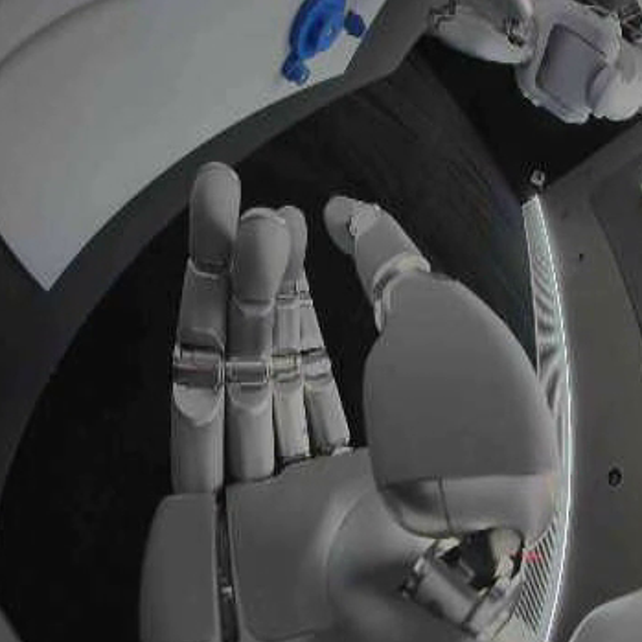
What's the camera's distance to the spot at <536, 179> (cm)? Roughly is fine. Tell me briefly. From the lens, the spot at <536, 179> is about 184 cm away.
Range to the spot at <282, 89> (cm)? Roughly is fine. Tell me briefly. The spot at <282, 89> lies at roughly 20 cm from the camera.
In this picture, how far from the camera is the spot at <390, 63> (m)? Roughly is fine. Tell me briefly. The spot at <390, 63> has a depth from the camera of 0.46 m.
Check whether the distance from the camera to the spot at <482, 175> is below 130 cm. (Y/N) N
